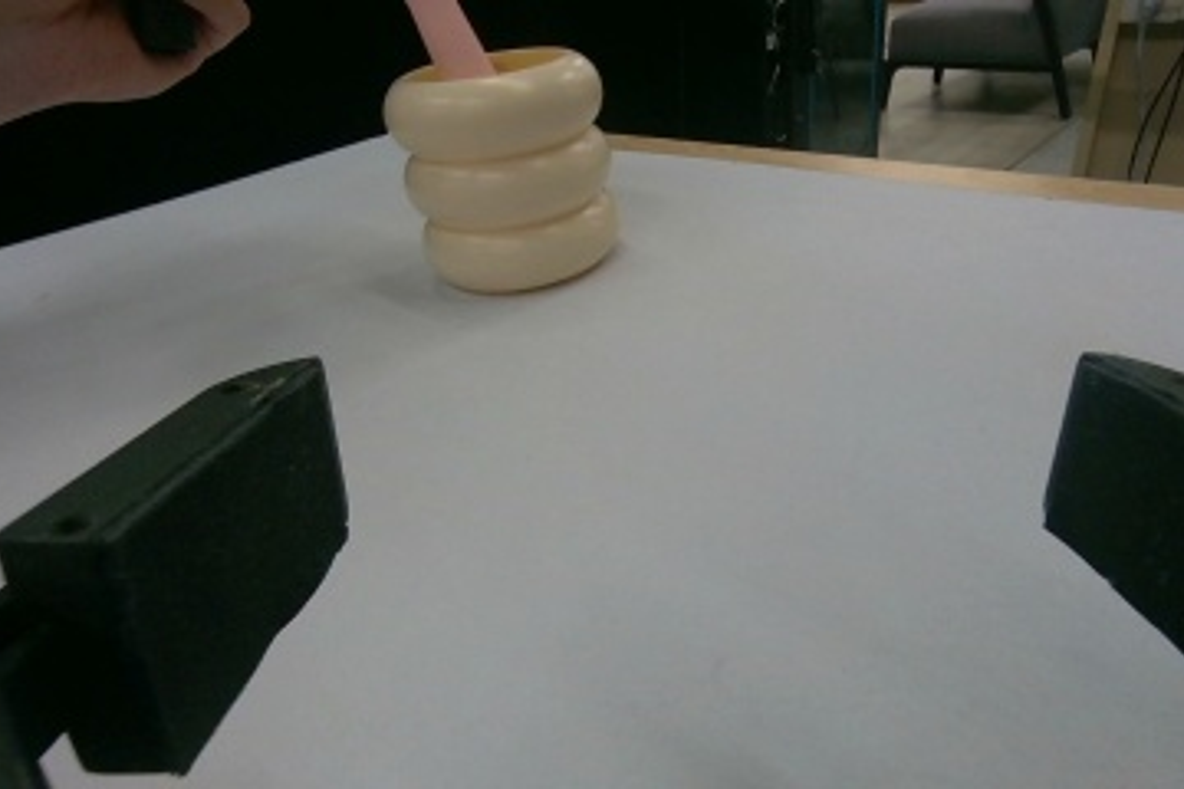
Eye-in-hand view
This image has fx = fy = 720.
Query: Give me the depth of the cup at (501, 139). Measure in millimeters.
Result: 313mm
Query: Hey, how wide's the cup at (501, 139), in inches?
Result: 3.7in
